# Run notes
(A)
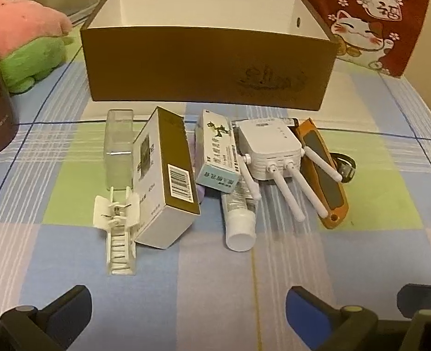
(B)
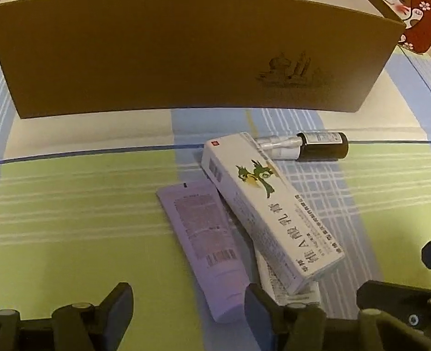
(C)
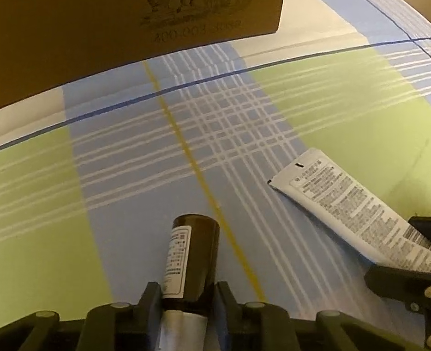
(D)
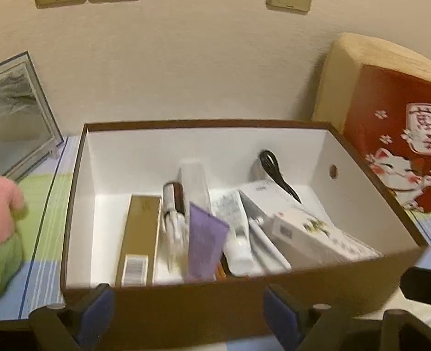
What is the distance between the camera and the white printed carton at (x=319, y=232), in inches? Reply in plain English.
Its depth is about 13.6 inches.
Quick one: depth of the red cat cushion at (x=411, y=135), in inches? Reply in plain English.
It's roughly 17.9 inches from the lens.
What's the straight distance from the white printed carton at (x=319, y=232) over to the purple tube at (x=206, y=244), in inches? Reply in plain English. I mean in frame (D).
approx 4.7 inches
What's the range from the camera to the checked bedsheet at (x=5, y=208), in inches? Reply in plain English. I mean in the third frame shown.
Estimated at 7.5 inches.
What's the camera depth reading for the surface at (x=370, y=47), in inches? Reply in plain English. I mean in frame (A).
Looks like 23.3 inches.
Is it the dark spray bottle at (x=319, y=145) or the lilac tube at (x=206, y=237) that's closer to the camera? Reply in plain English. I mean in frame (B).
The lilac tube sits closer.
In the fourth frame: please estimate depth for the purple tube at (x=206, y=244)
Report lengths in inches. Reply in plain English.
Close to 12.7 inches.
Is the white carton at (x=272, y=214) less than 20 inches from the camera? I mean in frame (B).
yes
